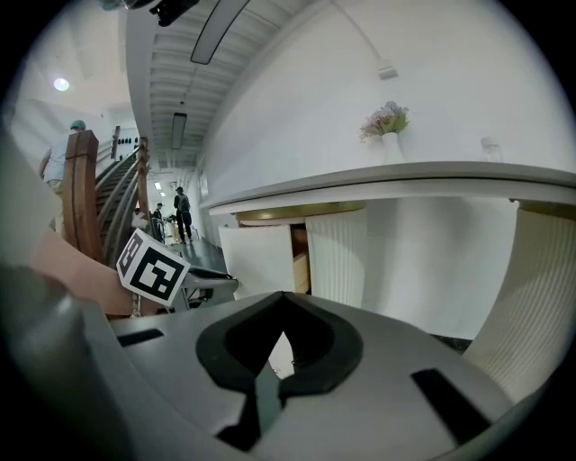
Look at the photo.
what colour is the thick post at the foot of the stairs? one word brown
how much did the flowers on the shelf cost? can't tell from a photo
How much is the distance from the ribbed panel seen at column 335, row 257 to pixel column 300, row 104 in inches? 38.3 inches
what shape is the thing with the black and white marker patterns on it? It's a cube-like block with flat faces.
